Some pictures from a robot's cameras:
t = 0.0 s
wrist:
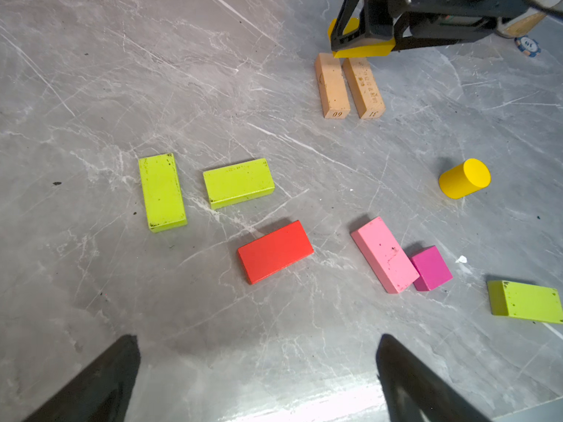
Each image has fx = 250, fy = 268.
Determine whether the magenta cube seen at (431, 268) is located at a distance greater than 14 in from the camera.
no
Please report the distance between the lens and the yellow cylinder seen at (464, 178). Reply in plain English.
The depth of the yellow cylinder seen at (464, 178) is 10.4 in.
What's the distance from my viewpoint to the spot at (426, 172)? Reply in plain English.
Looking through the camera, the spot at (426, 172) is about 11.5 in away.
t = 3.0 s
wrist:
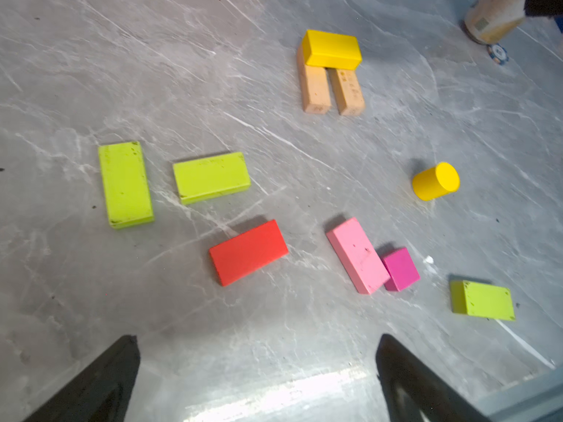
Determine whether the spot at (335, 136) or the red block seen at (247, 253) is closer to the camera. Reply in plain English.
For the spot at (335, 136) versus the red block seen at (247, 253), closer to the camera is the red block seen at (247, 253).
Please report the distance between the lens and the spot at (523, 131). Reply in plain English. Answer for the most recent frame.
The estimated depth of the spot at (523, 131) from the camera is 15.5 in.
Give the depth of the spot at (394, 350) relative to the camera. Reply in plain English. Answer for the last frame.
The z-distance from the camera to the spot at (394, 350) is 3.5 in.
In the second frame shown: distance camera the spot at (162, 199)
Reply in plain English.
Looking through the camera, the spot at (162, 199) is about 7.8 in away.
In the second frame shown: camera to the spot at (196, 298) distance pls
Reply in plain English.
Seen from the camera, the spot at (196, 298) lies at a depth of 7.5 in.
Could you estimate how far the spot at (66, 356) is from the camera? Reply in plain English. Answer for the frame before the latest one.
Along the camera's viewing axis, the spot at (66, 356) is 6.5 in out.
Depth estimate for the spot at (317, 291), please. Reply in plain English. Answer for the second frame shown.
The range from the camera to the spot at (317, 291) is 8.9 in.
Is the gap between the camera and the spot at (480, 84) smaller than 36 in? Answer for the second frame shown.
yes
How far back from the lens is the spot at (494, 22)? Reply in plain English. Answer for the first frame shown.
Relative to the camera, the spot at (494, 22) sits at a depth of 7.4 in.
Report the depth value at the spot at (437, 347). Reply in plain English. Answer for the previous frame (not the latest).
The z-distance from the camera to the spot at (437, 347) is 9.3 in.
